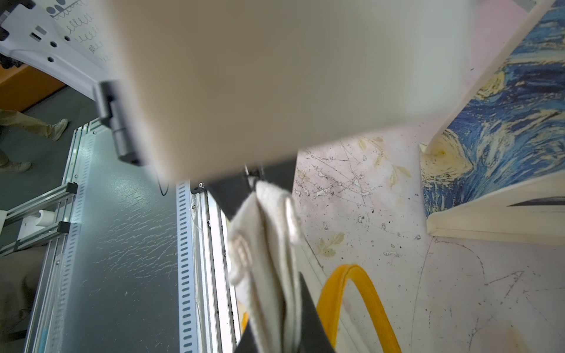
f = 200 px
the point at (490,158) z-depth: 0.245 m
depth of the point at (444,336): 0.273 m
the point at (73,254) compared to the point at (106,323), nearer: the point at (106,323)
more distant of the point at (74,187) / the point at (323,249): the point at (74,187)
